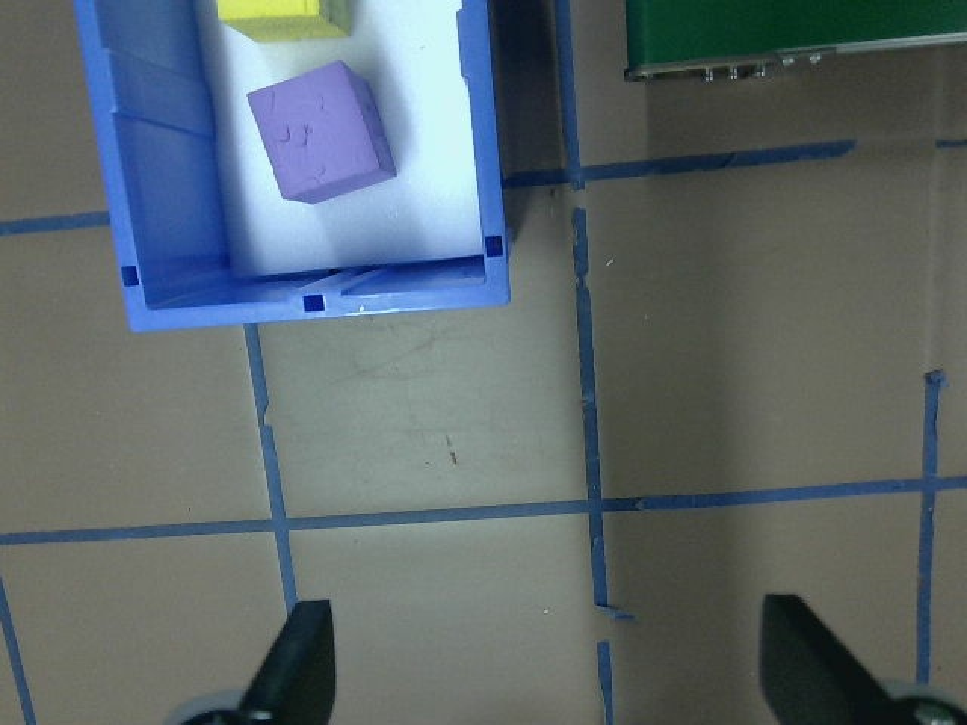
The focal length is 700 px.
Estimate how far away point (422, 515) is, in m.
0.535
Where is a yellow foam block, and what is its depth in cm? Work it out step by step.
Pixel: (274, 23)
Edge pixels: (224, 21), (348, 21)
Size in the image = 348 - 224 = 124 px
Physical size ~ 7.3 cm
Distance from the camera = focal length * physical size / size in the image = 700 * 7.3 / 124 = 41.2 cm
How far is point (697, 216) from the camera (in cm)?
47.4
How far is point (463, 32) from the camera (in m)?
0.333
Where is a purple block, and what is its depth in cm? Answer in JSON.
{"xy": [321, 127], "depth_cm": 39.1}
